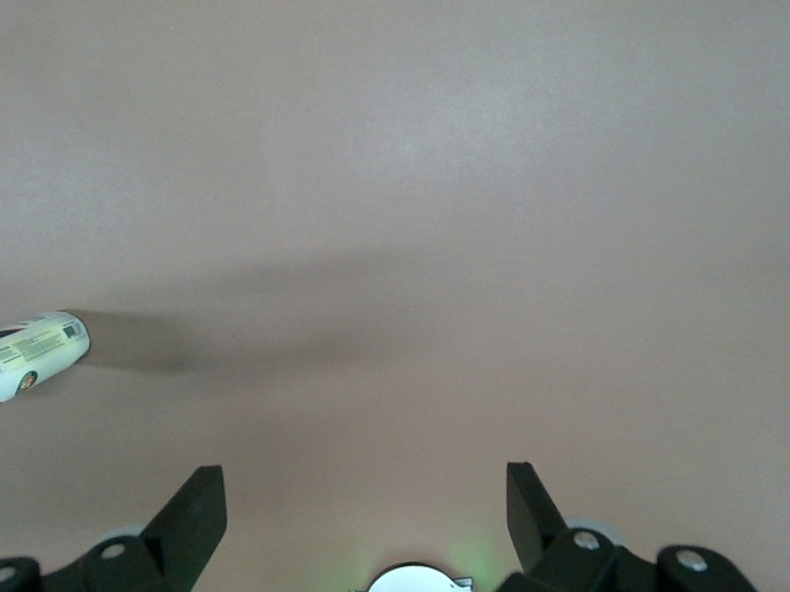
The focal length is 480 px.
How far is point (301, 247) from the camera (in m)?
0.598
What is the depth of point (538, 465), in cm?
67.6
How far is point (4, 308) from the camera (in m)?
0.608
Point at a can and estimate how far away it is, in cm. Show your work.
Position in the image: (36, 350)
Endpoints: (21, 323), (50, 377)
Size in pixels = sqrt((50 - 21)^2 + (377 - 323)^2) = 61 px
Real size: about 7.1 cm
Depth = focal length * real size / size in pixels = 480 * 7.1 / 61 = 55.9 cm
